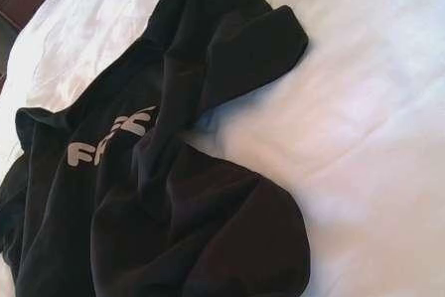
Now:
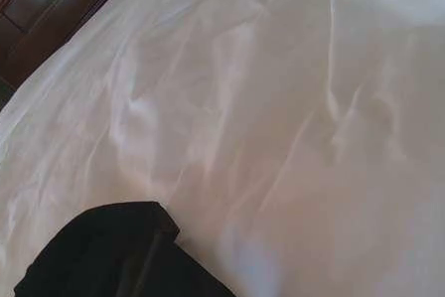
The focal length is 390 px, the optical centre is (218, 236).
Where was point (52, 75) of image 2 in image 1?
out of view
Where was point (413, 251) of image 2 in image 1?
out of view
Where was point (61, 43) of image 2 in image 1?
out of view
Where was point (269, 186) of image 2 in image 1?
out of view
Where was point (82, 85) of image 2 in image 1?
out of view
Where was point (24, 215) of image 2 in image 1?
[81, 86]
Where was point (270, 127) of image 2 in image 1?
out of view
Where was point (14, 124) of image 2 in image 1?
[44, 35]
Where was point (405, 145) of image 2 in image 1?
out of view
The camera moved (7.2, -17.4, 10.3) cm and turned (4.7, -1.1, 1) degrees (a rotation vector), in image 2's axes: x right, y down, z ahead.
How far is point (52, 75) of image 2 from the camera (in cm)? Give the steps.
In image 1: out of view, so can't triangulate
Estimated depth: about 105.8 cm
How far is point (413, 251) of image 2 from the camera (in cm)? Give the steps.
In image 1: out of view, so can't triangulate
Estimated depth: about 17.9 cm
